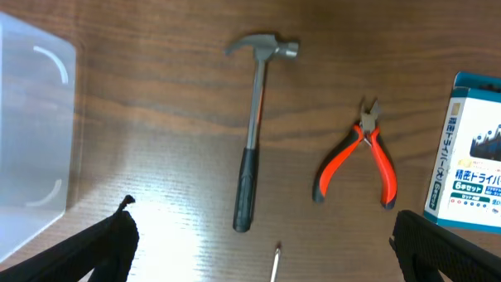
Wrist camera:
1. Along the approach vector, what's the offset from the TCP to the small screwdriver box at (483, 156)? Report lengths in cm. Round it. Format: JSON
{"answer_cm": 15}
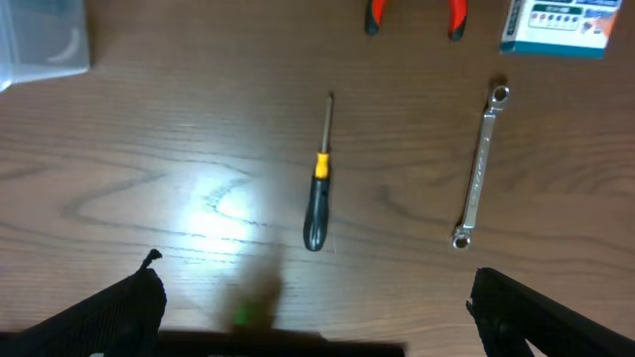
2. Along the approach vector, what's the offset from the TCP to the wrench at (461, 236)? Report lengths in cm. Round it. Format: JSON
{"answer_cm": 20}
